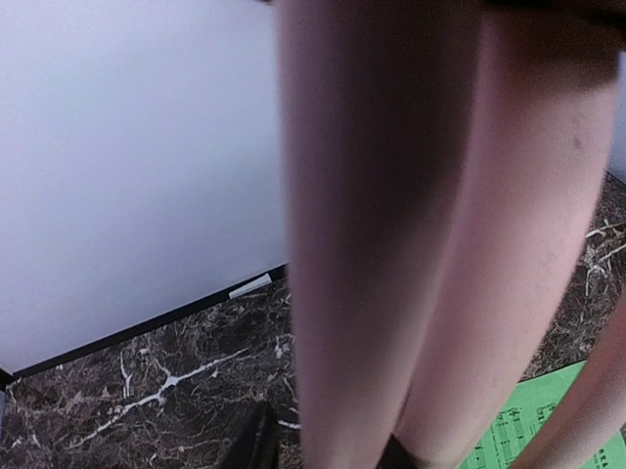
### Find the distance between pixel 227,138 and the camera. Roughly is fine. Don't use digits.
thirty-three centimetres

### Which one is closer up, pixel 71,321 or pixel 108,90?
pixel 108,90

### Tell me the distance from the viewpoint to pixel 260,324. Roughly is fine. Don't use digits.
thirty-eight centimetres

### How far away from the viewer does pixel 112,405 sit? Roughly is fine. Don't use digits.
thirty-three centimetres

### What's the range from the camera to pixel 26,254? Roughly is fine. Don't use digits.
thirty-one centimetres

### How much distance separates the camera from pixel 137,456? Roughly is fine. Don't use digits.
twenty-eight centimetres

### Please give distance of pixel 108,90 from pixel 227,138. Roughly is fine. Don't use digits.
thirteen centimetres

